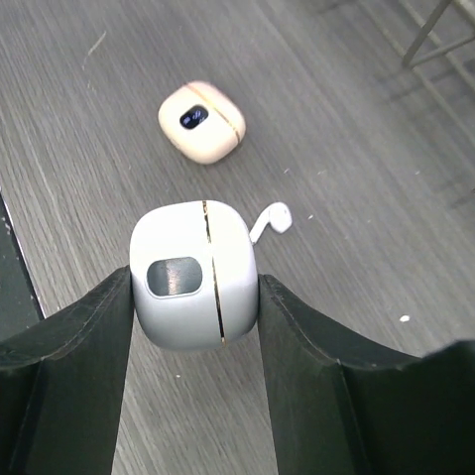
**To pick up the white charging case at (x=192, y=260), how wide is it across?
(1) 4.2 cm
(2) 7.4 cm
(3) 2.4 cm**
(1) 4.2 cm

**Which is at less depth: the white charging case at (x=192, y=260) or the earbud at (x=276, y=215)?
(1) the white charging case
(2) the earbud**
(1) the white charging case

**How wide does the beige case at (x=205, y=143) measure?
(1) 8.1 cm
(2) 5.3 cm
(3) 3.4 cm**
(2) 5.3 cm

**Give me the depth of the beige case at (x=205, y=143).
(1) 23.3 cm
(2) 8.4 cm
(3) 5.0 cm
(4) 14.0 cm**
(1) 23.3 cm

